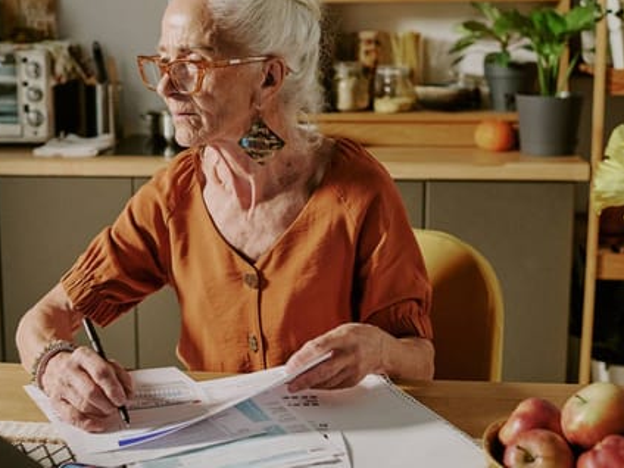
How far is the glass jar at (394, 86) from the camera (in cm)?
330.3
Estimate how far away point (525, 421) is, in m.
1.06
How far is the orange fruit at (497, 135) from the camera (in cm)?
311.1
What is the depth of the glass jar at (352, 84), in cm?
326.2
